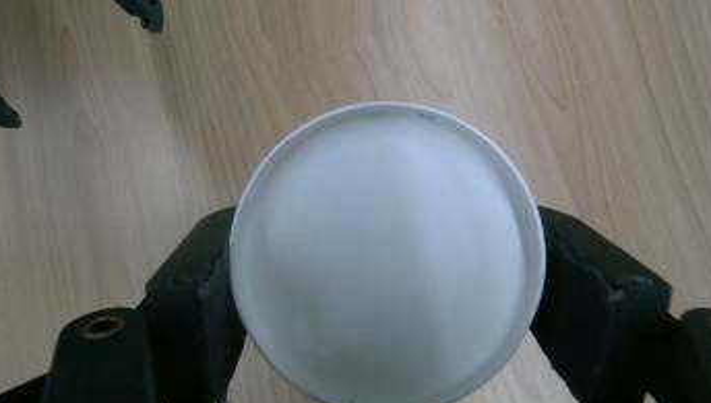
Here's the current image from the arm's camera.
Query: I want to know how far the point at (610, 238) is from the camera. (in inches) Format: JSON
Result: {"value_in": 9.9}
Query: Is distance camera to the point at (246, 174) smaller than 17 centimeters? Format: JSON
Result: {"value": false}
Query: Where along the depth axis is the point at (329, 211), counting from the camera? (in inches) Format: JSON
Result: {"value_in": 3.2}
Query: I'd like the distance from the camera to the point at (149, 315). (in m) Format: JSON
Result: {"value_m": 0.067}
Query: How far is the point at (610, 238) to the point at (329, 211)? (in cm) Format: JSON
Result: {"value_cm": 22.4}
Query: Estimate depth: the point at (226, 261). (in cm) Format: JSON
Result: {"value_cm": 7.8}
